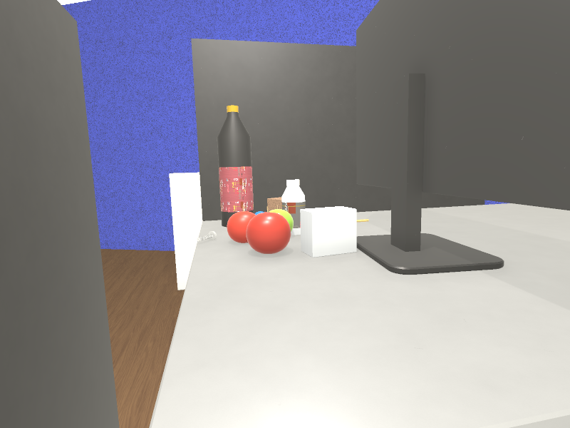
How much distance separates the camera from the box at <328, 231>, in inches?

21.6 inches

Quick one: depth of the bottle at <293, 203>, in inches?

28.7 inches

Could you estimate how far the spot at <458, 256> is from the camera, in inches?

19.4 inches

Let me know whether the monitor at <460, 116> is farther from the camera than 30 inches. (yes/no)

No

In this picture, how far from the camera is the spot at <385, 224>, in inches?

33.1 inches

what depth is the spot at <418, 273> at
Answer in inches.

17.5 inches

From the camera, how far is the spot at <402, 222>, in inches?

21.0 inches

